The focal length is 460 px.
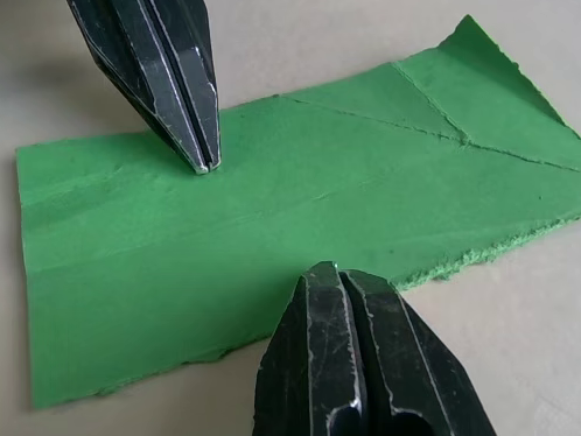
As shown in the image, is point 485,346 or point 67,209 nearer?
point 485,346

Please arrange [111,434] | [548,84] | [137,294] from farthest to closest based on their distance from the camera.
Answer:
[548,84]
[137,294]
[111,434]

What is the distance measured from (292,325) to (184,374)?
3.4cm

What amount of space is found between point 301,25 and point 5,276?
124 millimetres

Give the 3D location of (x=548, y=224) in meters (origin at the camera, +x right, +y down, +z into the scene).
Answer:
(0.066, 0.002, 0.113)

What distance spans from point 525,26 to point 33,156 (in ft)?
0.561

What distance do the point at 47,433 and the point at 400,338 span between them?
2.71 inches

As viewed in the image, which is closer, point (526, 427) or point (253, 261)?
point (526, 427)

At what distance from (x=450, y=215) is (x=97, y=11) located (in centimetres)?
10.4

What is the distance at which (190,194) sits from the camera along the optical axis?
123 millimetres

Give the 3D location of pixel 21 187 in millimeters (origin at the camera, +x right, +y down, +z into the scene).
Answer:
(-72, -8, 124)

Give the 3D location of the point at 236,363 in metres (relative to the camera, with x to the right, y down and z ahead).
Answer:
(-0.011, 0.030, 0.095)

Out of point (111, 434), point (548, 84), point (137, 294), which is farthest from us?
point (548, 84)

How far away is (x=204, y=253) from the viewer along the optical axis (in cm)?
11.2

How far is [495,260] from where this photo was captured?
0.109 m

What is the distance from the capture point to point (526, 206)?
4.54 inches

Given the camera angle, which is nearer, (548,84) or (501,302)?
(501,302)

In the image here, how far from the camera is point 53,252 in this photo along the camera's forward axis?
0.113 m

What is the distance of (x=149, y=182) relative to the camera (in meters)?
0.125

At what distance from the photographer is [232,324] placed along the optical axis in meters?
0.101

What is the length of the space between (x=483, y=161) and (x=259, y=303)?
0.242ft

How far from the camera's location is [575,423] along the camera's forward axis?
0.088 m

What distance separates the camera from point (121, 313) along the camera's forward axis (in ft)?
0.337
